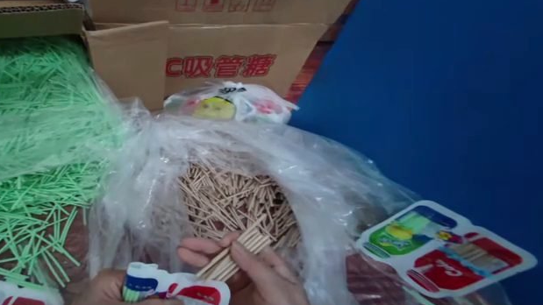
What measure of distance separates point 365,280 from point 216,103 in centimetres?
43.9

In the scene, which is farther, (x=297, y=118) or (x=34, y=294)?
(x=297, y=118)

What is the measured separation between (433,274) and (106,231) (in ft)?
1.490

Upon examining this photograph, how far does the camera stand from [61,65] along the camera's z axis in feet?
1.213

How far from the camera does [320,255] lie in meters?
0.434

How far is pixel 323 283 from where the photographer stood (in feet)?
1.365

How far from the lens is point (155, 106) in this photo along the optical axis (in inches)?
20.40

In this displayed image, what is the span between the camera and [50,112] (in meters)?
0.329

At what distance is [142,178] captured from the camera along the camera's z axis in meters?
0.356

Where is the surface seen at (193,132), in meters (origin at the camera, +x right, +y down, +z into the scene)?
(-0.122, -0.044, 0.454)

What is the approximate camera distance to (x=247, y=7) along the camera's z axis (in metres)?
0.506

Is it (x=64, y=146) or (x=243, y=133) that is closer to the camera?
(x=64, y=146)

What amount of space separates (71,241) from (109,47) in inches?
15.64

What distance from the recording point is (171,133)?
16.61 inches

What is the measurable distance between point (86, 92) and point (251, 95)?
345 millimetres

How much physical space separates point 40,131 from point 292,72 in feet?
2.067

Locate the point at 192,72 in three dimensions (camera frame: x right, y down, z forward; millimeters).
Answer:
(-164, -241, 599)

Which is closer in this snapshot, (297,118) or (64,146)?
(64,146)

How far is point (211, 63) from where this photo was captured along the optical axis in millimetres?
600

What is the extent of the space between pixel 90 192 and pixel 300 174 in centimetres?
34.1

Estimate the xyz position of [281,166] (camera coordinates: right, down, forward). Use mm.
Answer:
(13, 27, 461)
